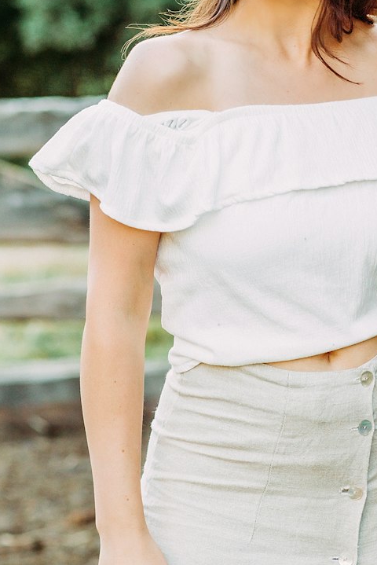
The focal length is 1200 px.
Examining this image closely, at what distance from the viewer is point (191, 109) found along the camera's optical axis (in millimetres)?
1762

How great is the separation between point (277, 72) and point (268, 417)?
1.75ft

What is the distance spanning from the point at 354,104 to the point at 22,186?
3291 millimetres

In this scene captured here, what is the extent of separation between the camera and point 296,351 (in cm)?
173

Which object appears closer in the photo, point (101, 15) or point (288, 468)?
point (288, 468)

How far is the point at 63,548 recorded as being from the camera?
4104 mm

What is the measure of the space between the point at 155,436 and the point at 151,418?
3355 mm

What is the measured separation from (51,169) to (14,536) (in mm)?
2747

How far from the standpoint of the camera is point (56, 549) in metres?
4.10

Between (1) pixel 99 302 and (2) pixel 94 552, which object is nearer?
(1) pixel 99 302

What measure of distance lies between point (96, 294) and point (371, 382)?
424mm

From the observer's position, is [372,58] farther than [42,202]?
No

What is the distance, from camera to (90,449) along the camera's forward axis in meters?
1.75

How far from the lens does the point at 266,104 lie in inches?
70.9

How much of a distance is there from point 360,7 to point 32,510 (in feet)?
9.64

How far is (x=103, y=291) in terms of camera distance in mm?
1727

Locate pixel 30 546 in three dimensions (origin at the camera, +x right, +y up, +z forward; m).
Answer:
(-0.52, -0.87, 4.13)

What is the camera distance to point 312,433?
1.75 metres

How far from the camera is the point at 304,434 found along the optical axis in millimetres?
1749

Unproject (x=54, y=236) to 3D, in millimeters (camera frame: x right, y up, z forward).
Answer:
(-556, 194, 5028)

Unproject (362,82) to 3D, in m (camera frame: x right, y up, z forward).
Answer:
(0.28, 0.32, 1.91)

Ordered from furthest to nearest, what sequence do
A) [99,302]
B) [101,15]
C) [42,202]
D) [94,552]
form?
[101,15]
[42,202]
[94,552]
[99,302]

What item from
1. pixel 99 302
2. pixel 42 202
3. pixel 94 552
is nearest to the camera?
pixel 99 302
